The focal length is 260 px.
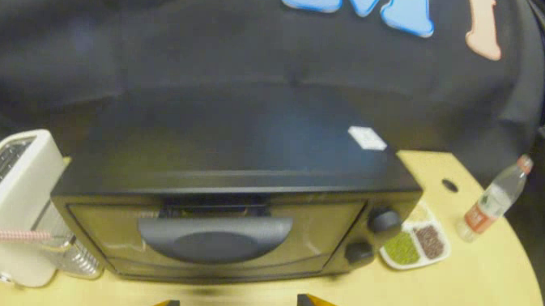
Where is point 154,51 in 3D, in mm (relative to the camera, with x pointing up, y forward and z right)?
(145, 268, -134)

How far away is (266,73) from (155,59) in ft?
0.45

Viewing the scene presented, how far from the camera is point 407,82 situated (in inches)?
13.44

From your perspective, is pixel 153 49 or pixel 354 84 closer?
pixel 153 49

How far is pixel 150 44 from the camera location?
26.1 cm

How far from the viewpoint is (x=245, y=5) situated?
251 millimetres

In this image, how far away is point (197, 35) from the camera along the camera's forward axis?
0.873 ft

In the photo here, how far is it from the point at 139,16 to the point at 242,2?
4.66 inches

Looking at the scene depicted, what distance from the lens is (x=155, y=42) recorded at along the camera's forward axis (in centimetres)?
26.1

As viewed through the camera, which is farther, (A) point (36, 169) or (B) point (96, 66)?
(B) point (96, 66)

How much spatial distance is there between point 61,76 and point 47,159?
0.18 metres

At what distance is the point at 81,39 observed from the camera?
232 millimetres

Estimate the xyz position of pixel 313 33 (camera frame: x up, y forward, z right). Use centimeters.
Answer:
(16.6, 28.4, 5.5)

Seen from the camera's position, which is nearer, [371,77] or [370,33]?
[370,33]

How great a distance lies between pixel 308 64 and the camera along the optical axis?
310mm

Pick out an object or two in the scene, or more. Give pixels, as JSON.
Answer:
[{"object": "black box-shaped electric oven", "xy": [232, 218]}, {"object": "white plastic toaster", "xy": [5, 206]}]

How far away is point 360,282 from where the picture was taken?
0.664ft

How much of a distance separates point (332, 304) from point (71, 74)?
0.40m
